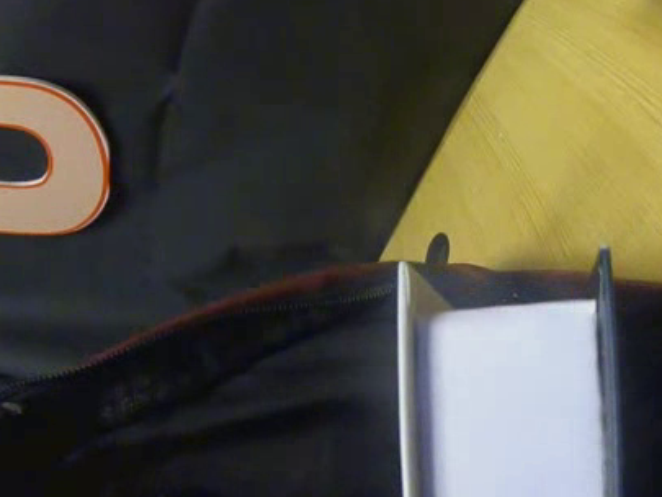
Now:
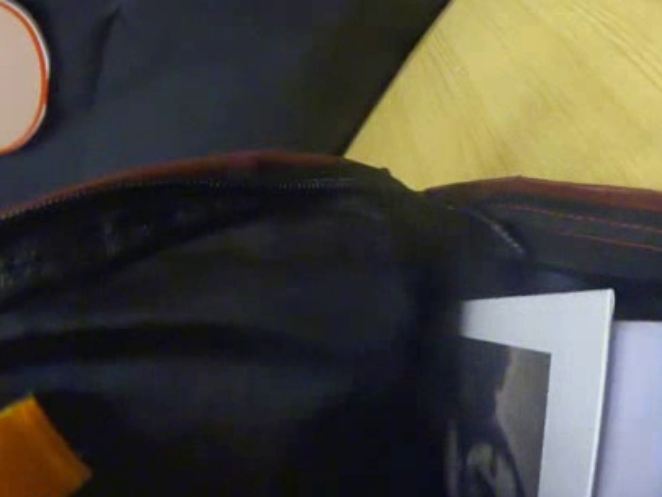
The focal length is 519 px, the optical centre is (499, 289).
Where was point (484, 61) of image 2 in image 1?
[525, 126]
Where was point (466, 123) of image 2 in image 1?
[515, 188]
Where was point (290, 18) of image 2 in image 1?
[336, 96]
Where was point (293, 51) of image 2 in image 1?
[342, 126]
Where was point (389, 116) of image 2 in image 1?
[441, 180]
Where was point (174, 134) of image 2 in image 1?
[236, 209]
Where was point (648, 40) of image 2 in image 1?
out of view
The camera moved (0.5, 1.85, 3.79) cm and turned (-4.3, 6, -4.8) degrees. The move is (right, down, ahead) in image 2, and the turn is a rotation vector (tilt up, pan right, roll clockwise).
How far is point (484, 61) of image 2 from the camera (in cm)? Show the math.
Same point in image 1: (525, 126)
Lens distortion: too large to triangulate
Depth ~ 41.4 cm
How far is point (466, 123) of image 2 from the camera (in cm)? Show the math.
Same point in image 1: (515, 188)
Lens distortion: too large to triangulate
Depth ~ 41.9 cm
